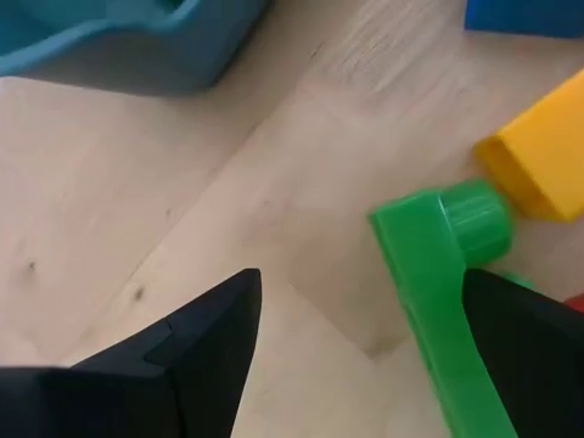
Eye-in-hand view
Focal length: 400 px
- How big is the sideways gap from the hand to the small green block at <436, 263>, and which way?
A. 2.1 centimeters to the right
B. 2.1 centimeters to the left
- A.
